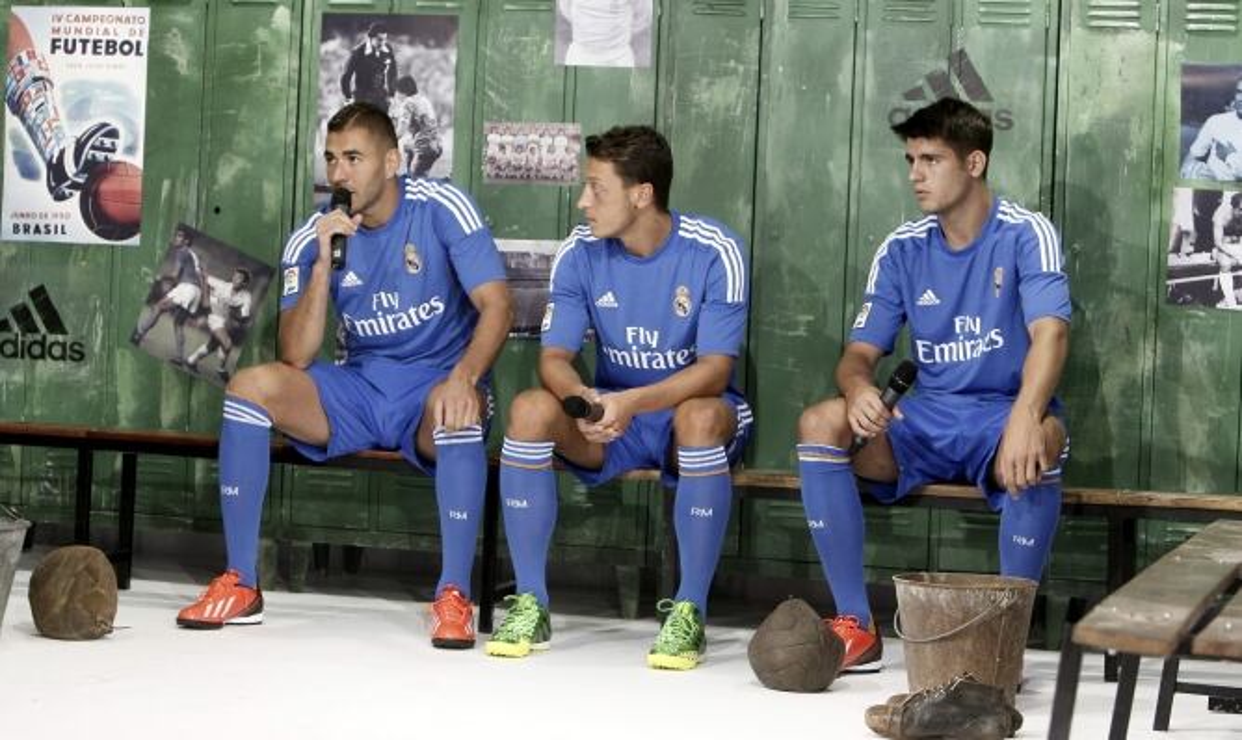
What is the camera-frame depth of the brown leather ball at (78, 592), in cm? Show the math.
Opposite edges: (74, 544), (74, 640)
Actual size across the view ≈ 20.4 cm
Apparent size = 640 − 544 = 96 px
Focal length ≈ 2040 px
Depth = focal length × actual size ÷ apparent size = 2040 × 20.4 ÷ 96 = 433.5 cm
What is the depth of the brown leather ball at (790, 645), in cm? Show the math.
Opposite edges: (747, 649), (844, 649)
Actual size across the view ≈ 19.2 cm
Apparent size = 844 − 747 = 97 px
Depth = focal length × actual size ÷ apparent size = 2040 × 19.2 ÷ 97 = 403.8 cm
